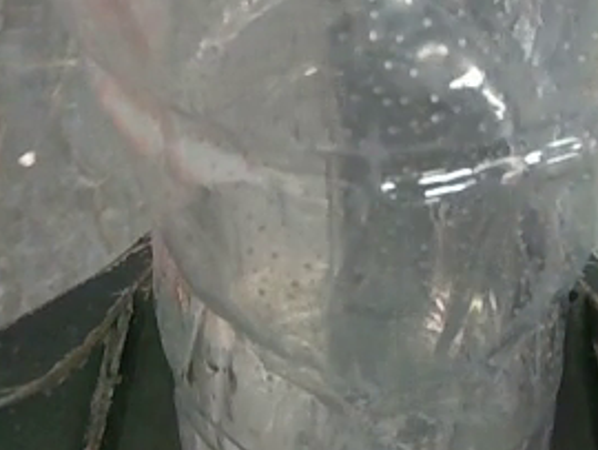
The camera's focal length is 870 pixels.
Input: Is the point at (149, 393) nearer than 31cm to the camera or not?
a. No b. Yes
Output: b
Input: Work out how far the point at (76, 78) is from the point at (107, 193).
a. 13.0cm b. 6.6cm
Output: b
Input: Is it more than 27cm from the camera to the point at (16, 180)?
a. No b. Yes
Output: b
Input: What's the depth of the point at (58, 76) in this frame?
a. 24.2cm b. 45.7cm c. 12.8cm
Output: b
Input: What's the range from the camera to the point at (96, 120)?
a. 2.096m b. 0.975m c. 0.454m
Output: c
